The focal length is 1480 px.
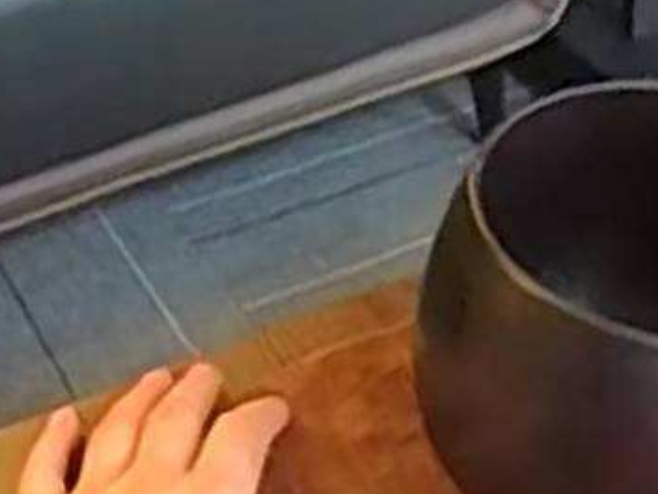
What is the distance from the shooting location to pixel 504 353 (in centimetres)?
46.3

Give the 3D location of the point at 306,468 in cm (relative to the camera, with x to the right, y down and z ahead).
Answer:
(-0.8, 7.7, 51.5)

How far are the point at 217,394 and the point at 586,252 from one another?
0.142 m

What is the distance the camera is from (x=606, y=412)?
17.35 inches

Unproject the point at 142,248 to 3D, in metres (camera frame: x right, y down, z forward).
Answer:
(-0.185, 0.002, 1.458)

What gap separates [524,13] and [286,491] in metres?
1.009

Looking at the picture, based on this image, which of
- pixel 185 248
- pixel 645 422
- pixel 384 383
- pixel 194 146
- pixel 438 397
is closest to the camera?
pixel 645 422

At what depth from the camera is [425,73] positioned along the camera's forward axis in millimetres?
1398

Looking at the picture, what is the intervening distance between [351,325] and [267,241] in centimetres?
93.1

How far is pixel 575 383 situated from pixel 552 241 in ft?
0.317

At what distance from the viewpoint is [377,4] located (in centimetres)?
134.7

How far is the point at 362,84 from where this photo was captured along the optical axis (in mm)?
1343

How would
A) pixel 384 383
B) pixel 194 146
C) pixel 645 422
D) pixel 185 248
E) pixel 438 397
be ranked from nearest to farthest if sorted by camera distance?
pixel 645 422, pixel 438 397, pixel 384 383, pixel 194 146, pixel 185 248

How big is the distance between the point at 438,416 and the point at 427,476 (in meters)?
0.031

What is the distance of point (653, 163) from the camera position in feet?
1.693

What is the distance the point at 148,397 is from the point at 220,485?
6.2cm

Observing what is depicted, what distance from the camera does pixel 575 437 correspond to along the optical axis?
45.5 cm

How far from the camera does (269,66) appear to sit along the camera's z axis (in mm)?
1321

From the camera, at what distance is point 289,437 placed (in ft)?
1.729

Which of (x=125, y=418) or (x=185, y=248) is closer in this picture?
(x=125, y=418)

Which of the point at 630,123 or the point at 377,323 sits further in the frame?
the point at 377,323

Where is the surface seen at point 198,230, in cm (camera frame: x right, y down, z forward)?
(-13.1, -1.7, 147.4)
